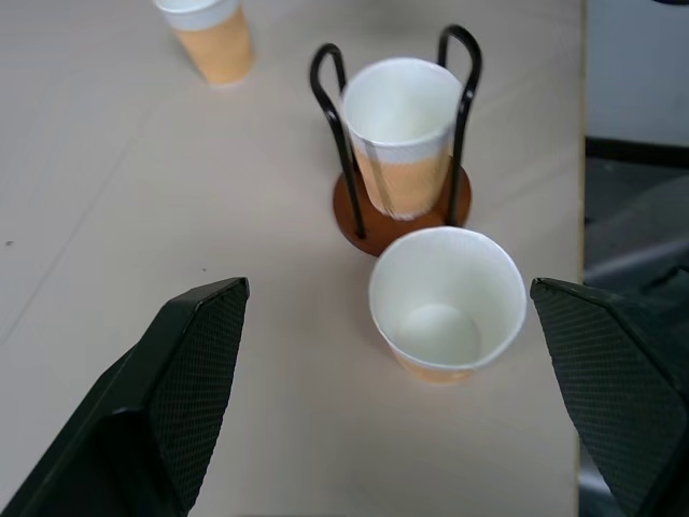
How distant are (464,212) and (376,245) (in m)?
0.070

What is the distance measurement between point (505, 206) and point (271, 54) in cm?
28.7

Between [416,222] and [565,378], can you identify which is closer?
[565,378]

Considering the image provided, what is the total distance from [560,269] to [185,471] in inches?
11.10

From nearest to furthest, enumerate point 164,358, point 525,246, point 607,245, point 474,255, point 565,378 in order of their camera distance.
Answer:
point 164,358 < point 565,378 < point 474,255 < point 525,246 < point 607,245

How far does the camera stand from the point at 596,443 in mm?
80

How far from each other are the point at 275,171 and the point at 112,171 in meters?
0.163

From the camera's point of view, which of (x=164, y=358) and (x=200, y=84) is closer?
(x=164, y=358)

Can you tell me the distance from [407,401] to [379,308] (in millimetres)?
70

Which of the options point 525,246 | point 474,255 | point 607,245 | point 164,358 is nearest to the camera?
point 164,358

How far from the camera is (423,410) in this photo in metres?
0.261

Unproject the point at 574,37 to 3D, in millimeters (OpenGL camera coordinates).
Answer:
(209, 204, -383)

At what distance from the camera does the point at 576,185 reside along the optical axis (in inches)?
12.44

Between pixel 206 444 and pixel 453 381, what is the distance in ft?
0.707

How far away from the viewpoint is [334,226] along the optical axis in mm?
333

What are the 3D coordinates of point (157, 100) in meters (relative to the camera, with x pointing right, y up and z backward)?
(-0.192, 0.164, -0.433)

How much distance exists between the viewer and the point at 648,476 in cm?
6.6

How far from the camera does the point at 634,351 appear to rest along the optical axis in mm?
68

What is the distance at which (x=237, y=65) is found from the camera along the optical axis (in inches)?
16.16

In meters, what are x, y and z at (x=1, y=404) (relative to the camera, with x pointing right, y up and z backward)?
(-0.255, -0.107, -0.311)

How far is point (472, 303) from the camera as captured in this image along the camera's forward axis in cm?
27.2

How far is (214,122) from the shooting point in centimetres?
40.5

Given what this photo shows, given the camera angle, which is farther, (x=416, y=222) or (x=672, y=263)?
(x=672, y=263)
